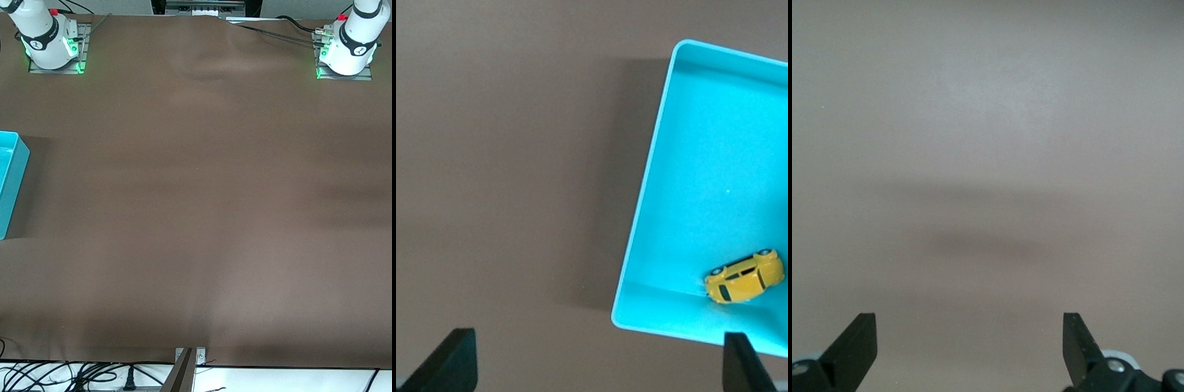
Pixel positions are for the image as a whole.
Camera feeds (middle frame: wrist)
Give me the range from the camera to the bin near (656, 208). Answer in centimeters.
54.6 centimeters.

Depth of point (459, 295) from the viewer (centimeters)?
59.0 centimeters.

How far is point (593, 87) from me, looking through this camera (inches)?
20.2 inches.

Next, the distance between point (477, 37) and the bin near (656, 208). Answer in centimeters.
30.0 centimeters.

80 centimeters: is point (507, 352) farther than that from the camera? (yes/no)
No.

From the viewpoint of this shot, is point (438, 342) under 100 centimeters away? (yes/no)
Yes.

